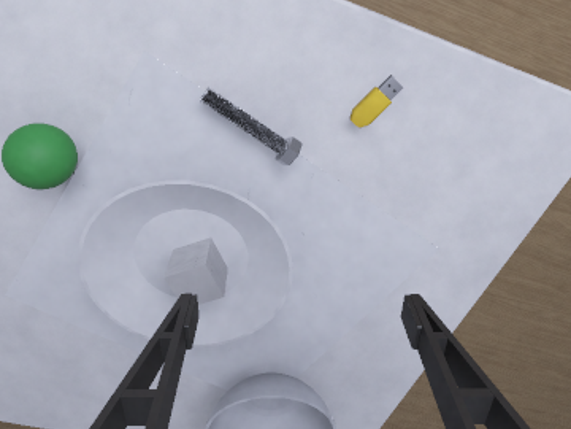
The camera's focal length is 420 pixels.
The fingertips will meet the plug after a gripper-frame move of 57 millimeters right, 35 millimeters up and 154 millimeters forward.
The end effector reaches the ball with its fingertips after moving 157 millimeters left, 12 millimeters up and 119 millimeters forward.
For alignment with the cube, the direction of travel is left.
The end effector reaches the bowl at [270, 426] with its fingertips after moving 19 millimeters left, 317 millimeters down and 160 millimeters forward.
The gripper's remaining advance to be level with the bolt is 147 millimeters.
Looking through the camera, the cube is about 313 millimeters away.
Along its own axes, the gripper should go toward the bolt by 24 millimeters left and 20 millimeters up.
